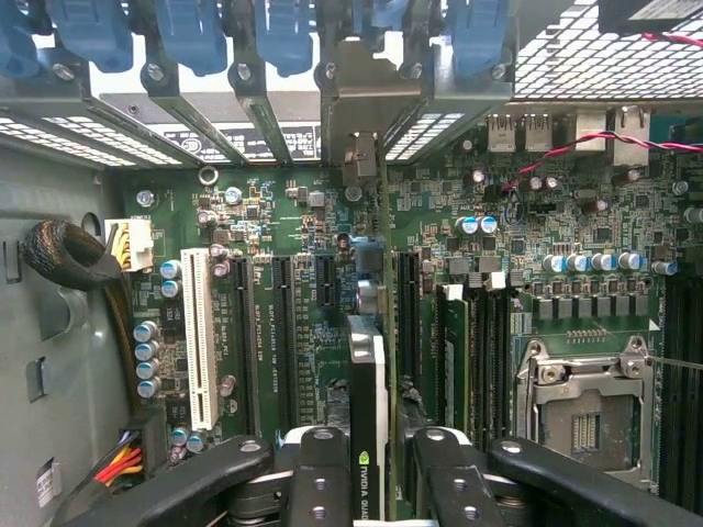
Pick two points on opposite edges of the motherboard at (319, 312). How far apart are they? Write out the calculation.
Real size ≈ 27.4 cm
Endpoints: (134, 308), (664, 322)
Size in pixels = √((664 - 134)² + (322 - 308)²) = 530 px
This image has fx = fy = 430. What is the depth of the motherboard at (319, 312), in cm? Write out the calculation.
Depth = focal length · real size / size in pixels = 430 · 27.4 / 530 = 22.2 cm
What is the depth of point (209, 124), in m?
0.13
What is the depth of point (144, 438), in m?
0.19
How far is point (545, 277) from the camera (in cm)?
22.2
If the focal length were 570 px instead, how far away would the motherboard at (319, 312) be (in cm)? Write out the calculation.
Depth = focal length · real size / size in pixels = 570 · 27.4 / 530 = 29.5 cm
